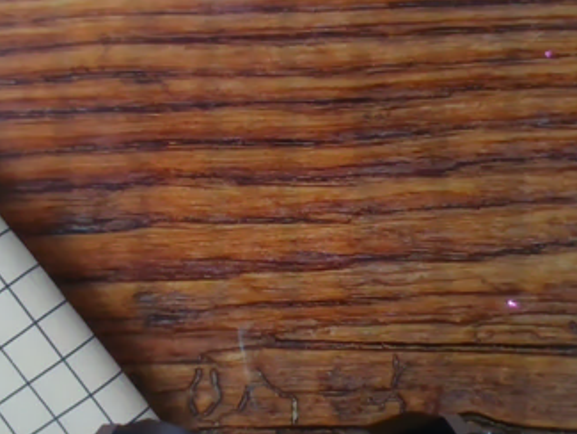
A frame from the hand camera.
(1) Estimate the camera's range to the point at (551, 98).
Solution: approx. 42.0 cm
(2) Give the 3D distance separating the point at (276, 4) and the point at (551, 98).
Solution: approx. 15.3 cm
(3) How far away does the point at (276, 4) sit from the point where this was shot?
Solution: approx. 41.8 cm
(4) Give the depth of the point at (50, 264) relative to the camera.
Solution: approx. 41.9 cm
(5) depth of the point at (537, 168)
Solution: approx. 42.0 cm
(6) What is the distance between the camera and the point at (311, 281)?
Solution: approx. 42.1 cm
